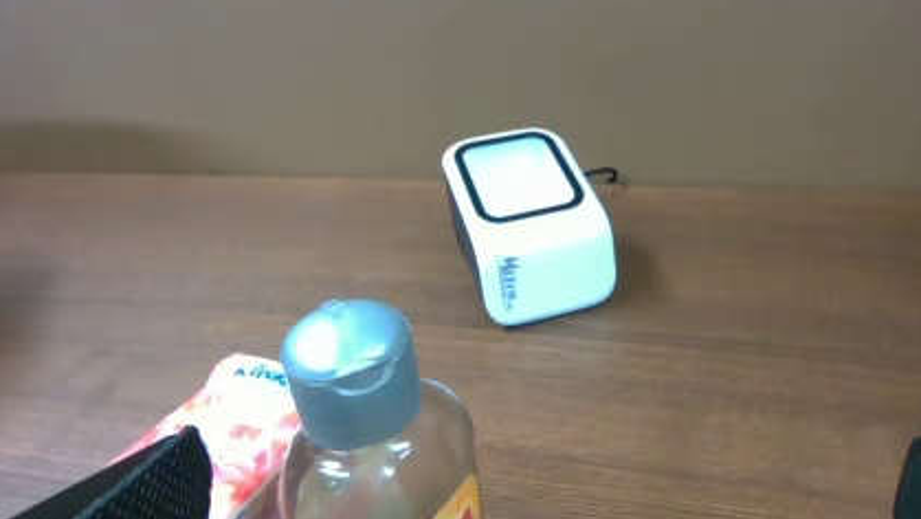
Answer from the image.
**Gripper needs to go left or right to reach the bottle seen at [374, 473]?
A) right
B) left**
B

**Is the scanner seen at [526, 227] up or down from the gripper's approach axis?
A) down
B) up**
A

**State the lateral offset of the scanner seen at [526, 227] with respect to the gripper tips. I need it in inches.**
left 0.7 in

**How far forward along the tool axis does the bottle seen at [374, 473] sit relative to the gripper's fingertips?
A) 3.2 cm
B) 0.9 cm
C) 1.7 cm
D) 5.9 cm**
D

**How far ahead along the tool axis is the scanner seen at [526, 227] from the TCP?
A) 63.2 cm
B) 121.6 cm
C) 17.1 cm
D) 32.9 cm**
D

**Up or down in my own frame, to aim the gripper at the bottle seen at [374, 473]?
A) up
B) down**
B

